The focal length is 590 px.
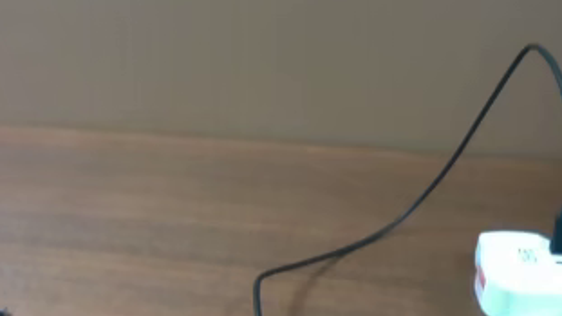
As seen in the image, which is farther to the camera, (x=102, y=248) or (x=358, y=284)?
(x=102, y=248)

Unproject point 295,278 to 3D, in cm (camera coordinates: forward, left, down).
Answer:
(40.7, -1.1, 8.5)

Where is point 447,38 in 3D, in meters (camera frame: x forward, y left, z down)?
(0.558, -0.158, -0.112)

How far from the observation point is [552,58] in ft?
1.770

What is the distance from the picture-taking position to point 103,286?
406 millimetres

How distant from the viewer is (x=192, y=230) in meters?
0.472

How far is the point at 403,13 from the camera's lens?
0.557 meters

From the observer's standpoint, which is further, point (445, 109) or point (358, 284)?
point (445, 109)

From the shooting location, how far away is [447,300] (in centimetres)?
38.2

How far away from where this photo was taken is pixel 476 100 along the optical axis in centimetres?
57.6

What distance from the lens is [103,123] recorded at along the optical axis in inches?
26.53

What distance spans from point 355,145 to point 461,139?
0.109 m

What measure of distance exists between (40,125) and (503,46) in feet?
1.675

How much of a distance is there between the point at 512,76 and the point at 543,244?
0.267 m

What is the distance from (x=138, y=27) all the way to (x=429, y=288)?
0.401m

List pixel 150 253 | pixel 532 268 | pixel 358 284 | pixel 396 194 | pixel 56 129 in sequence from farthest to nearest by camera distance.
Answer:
pixel 56 129 → pixel 396 194 → pixel 150 253 → pixel 358 284 → pixel 532 268

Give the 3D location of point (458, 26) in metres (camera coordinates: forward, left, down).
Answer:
(0.551, -0.166, -0.123)

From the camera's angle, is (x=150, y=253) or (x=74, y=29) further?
(x=74, y=29)

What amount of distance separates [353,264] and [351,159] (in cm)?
18.2

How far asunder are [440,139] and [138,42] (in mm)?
328

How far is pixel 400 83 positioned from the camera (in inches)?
23.04

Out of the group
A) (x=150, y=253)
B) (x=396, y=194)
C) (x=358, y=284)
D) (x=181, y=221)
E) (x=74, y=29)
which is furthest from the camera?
(x=74, y=29)

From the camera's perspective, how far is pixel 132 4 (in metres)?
0.607
